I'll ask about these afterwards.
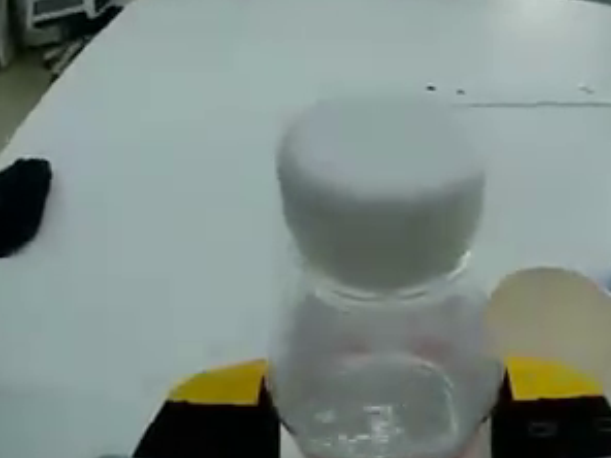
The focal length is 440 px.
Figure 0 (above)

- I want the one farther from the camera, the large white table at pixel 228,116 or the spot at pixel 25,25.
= spot at pixel 25,25
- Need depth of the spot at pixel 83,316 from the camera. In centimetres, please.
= 24.9
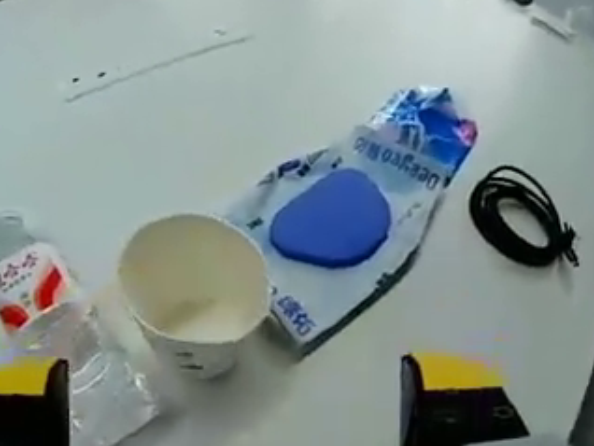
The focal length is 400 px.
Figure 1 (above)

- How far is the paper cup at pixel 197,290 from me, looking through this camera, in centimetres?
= 22.1
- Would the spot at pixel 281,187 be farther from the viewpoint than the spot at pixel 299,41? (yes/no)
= no
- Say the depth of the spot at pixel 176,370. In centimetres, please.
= 21.6
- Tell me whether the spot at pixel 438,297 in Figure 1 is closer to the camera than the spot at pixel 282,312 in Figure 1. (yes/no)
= no
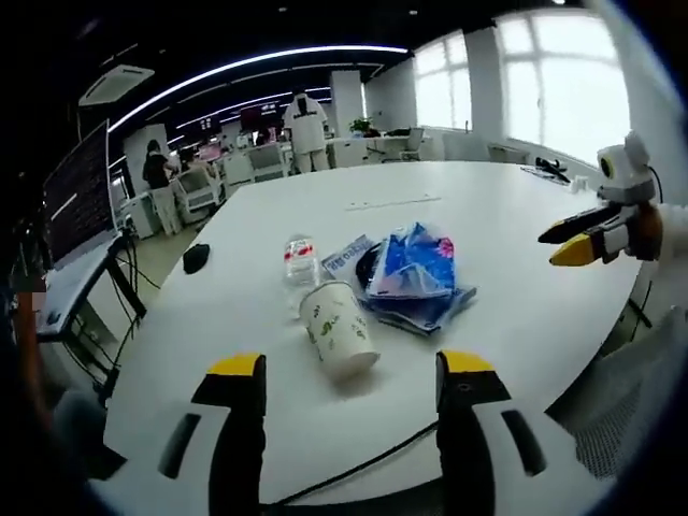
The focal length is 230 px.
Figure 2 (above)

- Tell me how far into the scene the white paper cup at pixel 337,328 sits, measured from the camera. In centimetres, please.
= 19.7
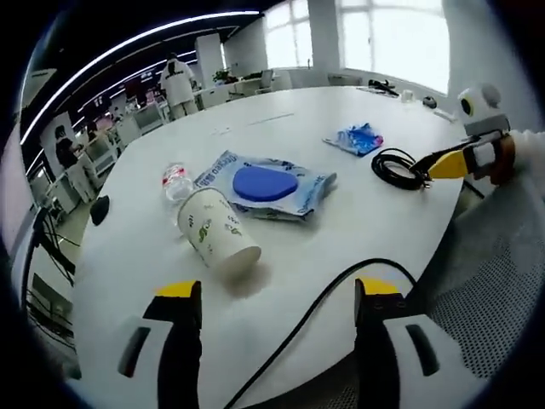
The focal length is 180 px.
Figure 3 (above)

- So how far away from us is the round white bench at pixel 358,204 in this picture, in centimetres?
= 24.0
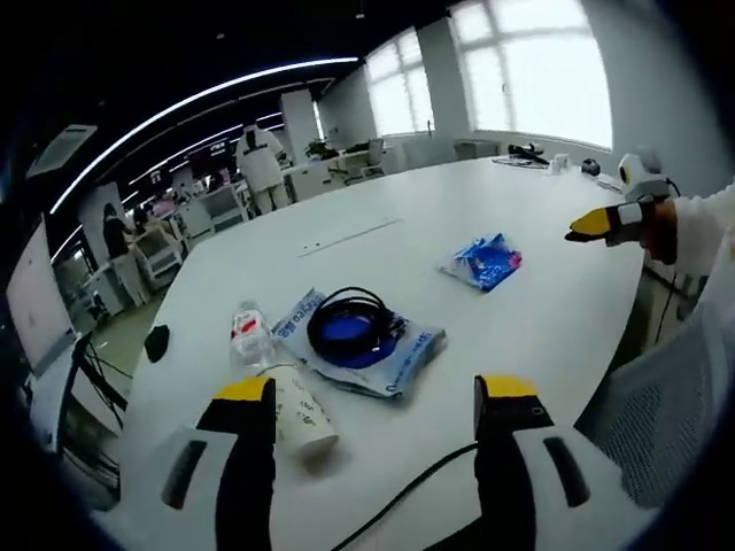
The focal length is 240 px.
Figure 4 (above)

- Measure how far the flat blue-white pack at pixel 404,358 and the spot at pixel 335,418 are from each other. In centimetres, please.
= 10.1
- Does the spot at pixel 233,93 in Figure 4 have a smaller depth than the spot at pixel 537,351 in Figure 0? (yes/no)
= no
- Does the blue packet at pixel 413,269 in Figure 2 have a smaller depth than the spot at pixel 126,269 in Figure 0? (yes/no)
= yes
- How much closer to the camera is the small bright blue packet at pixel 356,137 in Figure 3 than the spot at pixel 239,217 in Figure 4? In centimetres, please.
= 195.1
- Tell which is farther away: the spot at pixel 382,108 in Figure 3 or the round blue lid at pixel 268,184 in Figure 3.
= spot at pixel 382,108 in Figure 3
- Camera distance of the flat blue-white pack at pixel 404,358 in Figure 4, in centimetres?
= 25.7
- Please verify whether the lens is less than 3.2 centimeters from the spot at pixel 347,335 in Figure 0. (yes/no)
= no
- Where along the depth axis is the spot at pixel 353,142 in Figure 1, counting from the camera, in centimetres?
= 36.8
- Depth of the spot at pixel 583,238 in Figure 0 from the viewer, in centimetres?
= 27.9
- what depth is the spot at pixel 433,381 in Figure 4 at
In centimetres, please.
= 23.8
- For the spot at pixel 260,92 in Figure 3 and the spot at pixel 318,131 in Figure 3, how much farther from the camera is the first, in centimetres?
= 232.8
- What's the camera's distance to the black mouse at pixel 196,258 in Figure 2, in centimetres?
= 41.0
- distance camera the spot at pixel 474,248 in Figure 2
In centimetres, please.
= 38.9
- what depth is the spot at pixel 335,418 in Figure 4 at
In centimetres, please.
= 21.8
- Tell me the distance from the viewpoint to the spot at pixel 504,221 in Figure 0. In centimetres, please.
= 29.7
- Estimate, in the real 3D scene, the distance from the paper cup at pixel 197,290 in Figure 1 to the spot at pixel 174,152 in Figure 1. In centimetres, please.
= 16.8
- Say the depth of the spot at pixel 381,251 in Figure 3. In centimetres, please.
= 18.1
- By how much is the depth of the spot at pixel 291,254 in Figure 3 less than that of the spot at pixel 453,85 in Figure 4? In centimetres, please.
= 207.5
